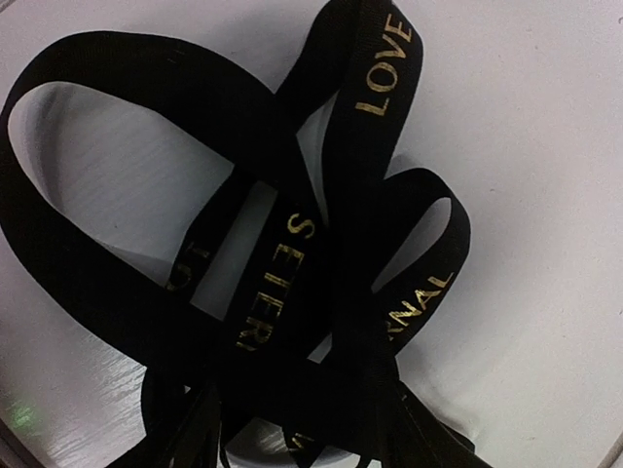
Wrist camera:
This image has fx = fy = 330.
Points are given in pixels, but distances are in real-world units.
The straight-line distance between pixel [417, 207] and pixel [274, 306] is 0.06m.
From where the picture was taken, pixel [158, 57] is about 0.08m away.
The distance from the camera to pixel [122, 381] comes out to 0.10m.
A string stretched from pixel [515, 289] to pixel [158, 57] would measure 0.17m.
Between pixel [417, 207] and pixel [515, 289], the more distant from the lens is pixel [515, 289].
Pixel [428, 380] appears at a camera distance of 0.13m.
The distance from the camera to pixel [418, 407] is 0.07m.
